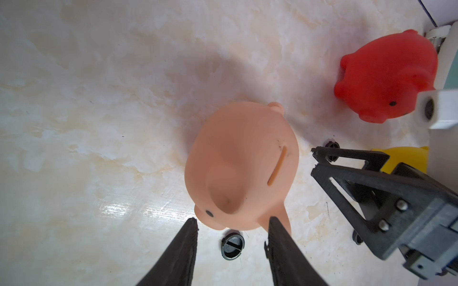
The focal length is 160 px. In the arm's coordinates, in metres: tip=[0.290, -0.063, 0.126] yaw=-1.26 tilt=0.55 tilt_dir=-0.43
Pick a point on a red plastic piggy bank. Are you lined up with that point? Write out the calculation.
Red plastic piggy bank: pixel (390, 69)
Going straight down, the gripper lands at: (196, 173)
Gap right in the image ≈ 0.240 m
Gap up in the image ≈ 0.122 m
Image right, in the arm's axes = (cos(yaw), sin(yaw)) = (cos(-1.26), sin(-1.26)) = (0.306, -0.952)
Image up, in the arm's axes = (-sin(yaw), cos(yaw)) = (0.952, 0.306)
Move = gap right · image right + gap up · image up = 0.240 · (0.306, -0.952) + 0.122 · (0.952, 0.306) = (0.190, -0.191) m
Target = tip + move = (0.290, -0.063) + (0.190, -0.191) = (0.480, -0.254) m
Distance to move = √(0.190² + (-0.191)²) = 0.269 m
Lined up (within 0.02 m)? 0.269 ≥ 0.02, so no
